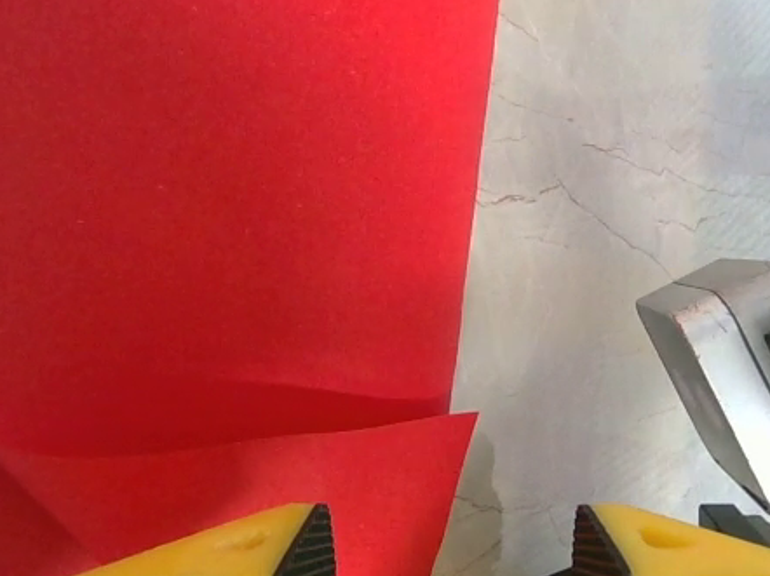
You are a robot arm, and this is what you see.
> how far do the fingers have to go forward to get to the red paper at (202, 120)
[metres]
0.036 metres.
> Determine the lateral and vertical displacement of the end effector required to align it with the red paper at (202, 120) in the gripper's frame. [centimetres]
Left by 3.8 centimetres, up by 4.9 centimetres.
